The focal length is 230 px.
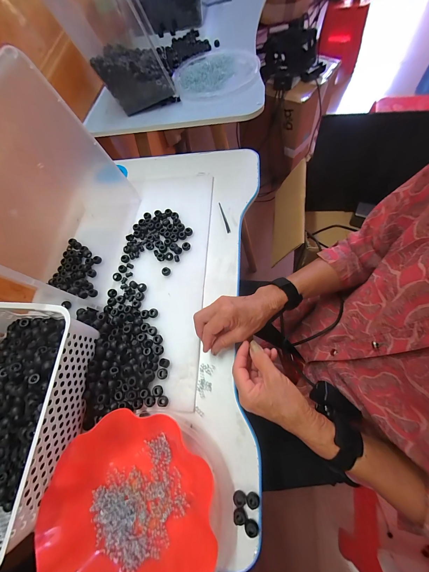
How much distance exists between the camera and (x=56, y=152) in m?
0.490

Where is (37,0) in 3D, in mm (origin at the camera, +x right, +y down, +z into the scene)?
(-338, -545, 436)

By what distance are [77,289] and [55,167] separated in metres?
0.285

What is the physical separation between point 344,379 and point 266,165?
46.96 inches

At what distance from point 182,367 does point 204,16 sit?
1157 mm

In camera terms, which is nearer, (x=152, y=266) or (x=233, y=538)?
(x=233, y=538)

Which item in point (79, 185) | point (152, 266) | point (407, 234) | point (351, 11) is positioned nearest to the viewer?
point (407, 234)

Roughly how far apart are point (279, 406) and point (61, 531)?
1.097ft

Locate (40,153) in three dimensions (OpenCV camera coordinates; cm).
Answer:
(-35.5, -27.1, 46.6)

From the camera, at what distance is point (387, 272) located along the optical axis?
29.7 cm

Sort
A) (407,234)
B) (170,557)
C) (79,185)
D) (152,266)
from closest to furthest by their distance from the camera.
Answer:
(407,234)
(170,557)
(152,266)
(79,185)

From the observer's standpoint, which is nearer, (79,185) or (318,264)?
(318,264)

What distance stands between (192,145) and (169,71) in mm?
780

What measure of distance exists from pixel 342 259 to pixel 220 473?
1.264 ft

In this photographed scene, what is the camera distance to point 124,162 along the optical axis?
65.3 centimetres

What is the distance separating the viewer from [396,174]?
61.0cm

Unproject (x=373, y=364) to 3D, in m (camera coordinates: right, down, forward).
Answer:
(0.210, 0.103, 0.301)

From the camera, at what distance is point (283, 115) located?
1004 mm

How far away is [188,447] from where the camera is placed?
1.144 feet

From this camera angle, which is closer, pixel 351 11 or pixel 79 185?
pixel 79 185

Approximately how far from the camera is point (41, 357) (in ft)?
1.116

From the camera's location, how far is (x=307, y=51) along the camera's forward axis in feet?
3.055

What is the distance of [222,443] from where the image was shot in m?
0.355
